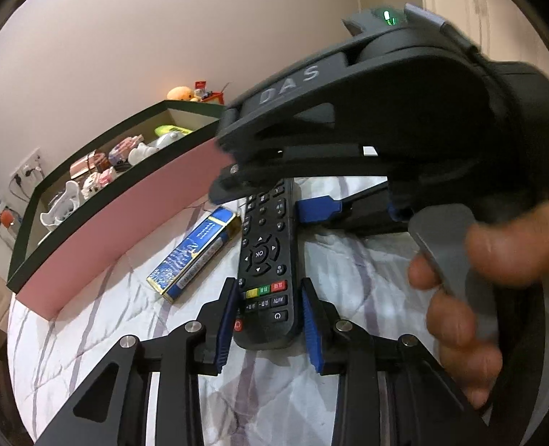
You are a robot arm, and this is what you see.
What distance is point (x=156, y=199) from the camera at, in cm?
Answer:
16
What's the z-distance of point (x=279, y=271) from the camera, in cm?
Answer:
11
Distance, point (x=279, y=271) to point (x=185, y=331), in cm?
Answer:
6
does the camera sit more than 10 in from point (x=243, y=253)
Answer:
No
